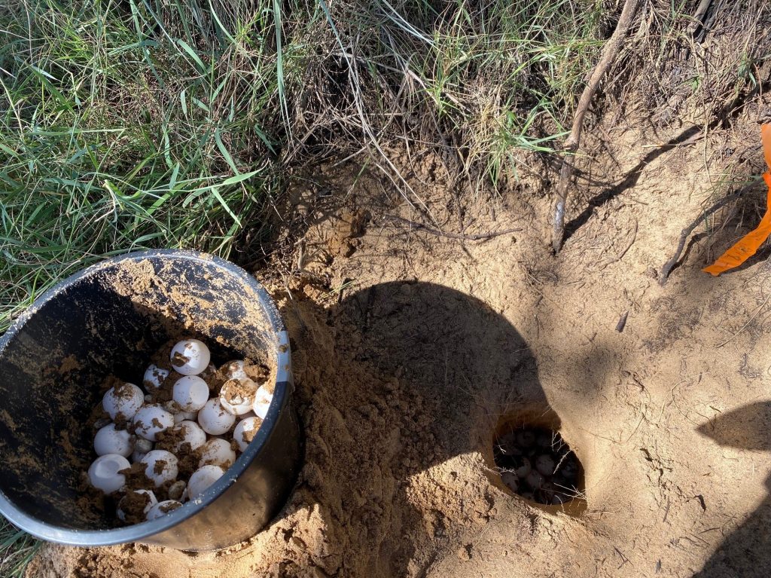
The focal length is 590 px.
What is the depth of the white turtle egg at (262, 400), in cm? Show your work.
Opposite edges: (267, 382), (256, 415)
Physical span ~ 3.9 cm
Span in the image = sqrt((267 - 256)**2 + (415 - 382)**2) = 35 px
Distance = focal length * physical span / span in the image = 590 * 3.9 / 35 = 65.7 cm
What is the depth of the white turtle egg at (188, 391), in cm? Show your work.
Opposite edges: (172, 394), (209, 394)
Physical span ~ 4.3 cm
Span in the image = 209 - 172 = 37 px
Distance = focal length * physical span / span in the image = 590 * 4.3 / 37 = 68.6 cm
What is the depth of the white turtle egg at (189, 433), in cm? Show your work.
Opposite edges: (173, 431), (203, 431)
Physical span ~ 3.6 cm
Span in the image = 203 - 173 = 30 px
Distance = focal length * physical span / span in the image = 590 * 3.6 / 30 = 70.8 cm
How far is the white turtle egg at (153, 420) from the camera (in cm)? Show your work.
Opposite edges: (132, 422), (174, 422)
Physical span ~ 4.8 cm
Span in the image = 174 - 132 = 42 px
Distance = focal length * physical span / span in the image = 590 * 4.8 / 42 = 67.4 cm
